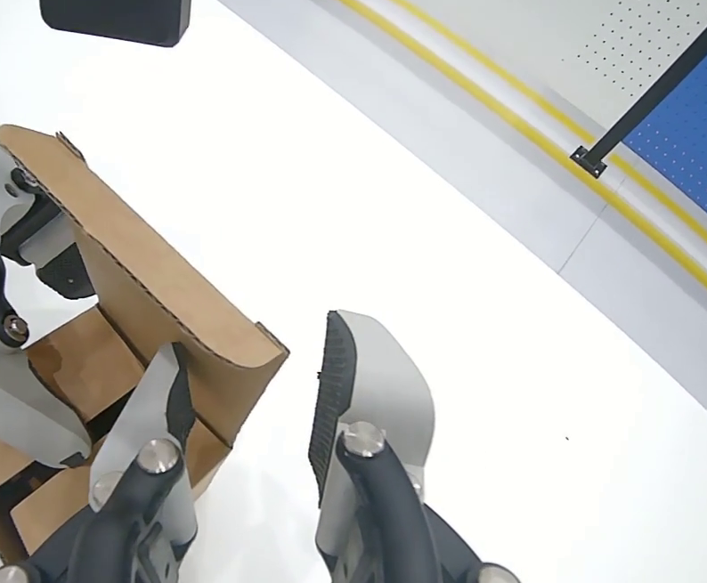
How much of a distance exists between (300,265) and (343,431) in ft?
0.795

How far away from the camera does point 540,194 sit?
1.692 metres

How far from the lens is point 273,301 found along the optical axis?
0.968ft

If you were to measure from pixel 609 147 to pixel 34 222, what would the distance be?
2.069 metres

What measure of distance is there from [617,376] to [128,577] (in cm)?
40.8

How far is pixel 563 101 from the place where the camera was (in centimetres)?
192.5

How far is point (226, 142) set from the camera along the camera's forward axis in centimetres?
35.8

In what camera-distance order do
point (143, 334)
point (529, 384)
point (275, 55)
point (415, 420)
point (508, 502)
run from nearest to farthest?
point (415, 420)
point (143, 334)
point (508, 502)
point (529, 384)
point (275, 55)

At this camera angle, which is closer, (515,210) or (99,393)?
(99,393)

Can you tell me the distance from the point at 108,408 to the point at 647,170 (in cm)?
219.2

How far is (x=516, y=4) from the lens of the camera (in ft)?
5.849

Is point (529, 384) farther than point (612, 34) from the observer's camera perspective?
No

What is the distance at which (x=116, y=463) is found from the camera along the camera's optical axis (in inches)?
3.09

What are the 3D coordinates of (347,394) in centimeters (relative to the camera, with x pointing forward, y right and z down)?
(9.3, -0.2, 2.4)

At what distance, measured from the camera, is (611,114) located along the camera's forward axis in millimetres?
1822

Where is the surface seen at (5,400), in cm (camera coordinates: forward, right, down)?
(10.9, -10.4, 3.3)

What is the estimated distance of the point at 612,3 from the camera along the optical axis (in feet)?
5.314

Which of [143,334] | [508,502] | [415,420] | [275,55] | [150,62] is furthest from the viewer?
[275,55]

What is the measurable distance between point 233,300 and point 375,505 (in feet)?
0.753

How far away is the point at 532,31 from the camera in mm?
1806

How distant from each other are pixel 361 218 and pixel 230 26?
0.883 feet

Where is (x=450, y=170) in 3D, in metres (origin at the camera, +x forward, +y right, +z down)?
(1.571, 0.312, -0.392)

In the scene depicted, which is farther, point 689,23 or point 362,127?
point 689,23
